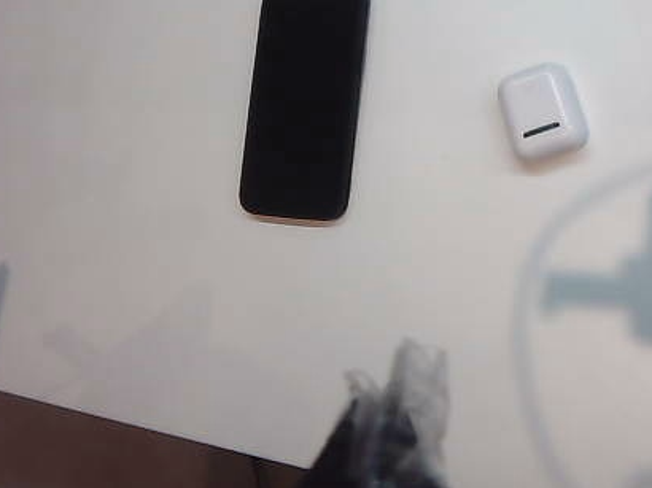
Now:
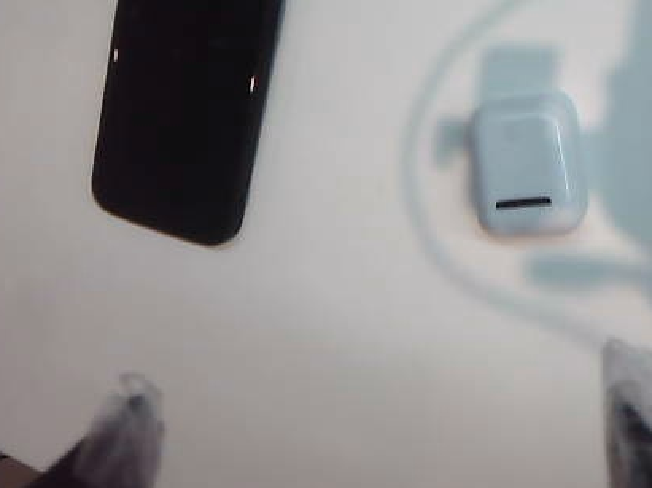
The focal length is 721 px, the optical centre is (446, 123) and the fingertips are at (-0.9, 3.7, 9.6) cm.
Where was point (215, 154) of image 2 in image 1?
[326, 156]
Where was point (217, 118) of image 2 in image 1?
[326, 131]
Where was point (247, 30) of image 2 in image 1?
[343, 70]
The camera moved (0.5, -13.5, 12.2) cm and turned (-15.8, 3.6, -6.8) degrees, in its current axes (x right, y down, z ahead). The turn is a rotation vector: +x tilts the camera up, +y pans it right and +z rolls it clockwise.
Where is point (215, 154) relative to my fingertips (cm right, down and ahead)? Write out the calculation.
Same point in image 1: (326, 156)
Lens distortion: small
Without the rotation = (326, 156) rotated by (15.8, -3.6, 6.8) degrees = (283, -64)
Disparity in y = -64 - 154 = -218 px
Pixels from centre = -64 - 123 = -187 px
Depth = (focal length × move down - pixels from centre × move ahead) / disparity = (721 × (-13.5) - (-187) × 12.2) / (-218) = (-9733.5 - (-2281.4)) / (-218) = -7452.1 / (-218) = 34.2 cm
Right of the camera = (x - centre x) × depth / focal length = (215 - 446) × 34.2 / 721 = -11.0 cm
Down from the camera = (y - centre y) × depth / focal length = (154 - 123) × 34.2 / 721 = 1.5 cm
Offset = (right, down, depth) - fingertips = (-11.0, 1.5, 34.2) - (-0.9, 3.7, 9.6) = (-10.1, -2.2, 24.6) cm
If I closed now, would that point be between the fingertips? no
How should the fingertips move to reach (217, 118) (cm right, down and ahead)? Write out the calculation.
Same point in image 1: (326, 131)
Lens distortion: small
Without the rotation = (326, 131) rotated by (15.8, -3.6, 6.8) degrees = (285, -91)
Disparity in y = -91 - 118 = -209 px
Pixels from centre = -91 - 123 = -214 px
Depth = (focal length × move down - pixels from centre × move ahead) / disparity = (721 × (-13.5) - (-214) × 12.2) / (-209) = (-9733.5 - (-2610.8)) / (-209) = -7122.7 / (-209) = 34.1 cm
Right of the camera = (x - centre x) × depth / focal length = (217 - 446) × 34.1 / 721 = -10.8 cm
Down from the camera = (y - centre y) × depth / focal length = (118 - 123) × 34.1 / 721 = -0.2 cm
Offset = (right, down, depth) - fingertips = (-10.8, -0.2, 34.1) - (-0.9, 3.7, 9.6) = (-9.9, -3.9, 24.5) cm
If I closed now, would that point be between the fingertips? no
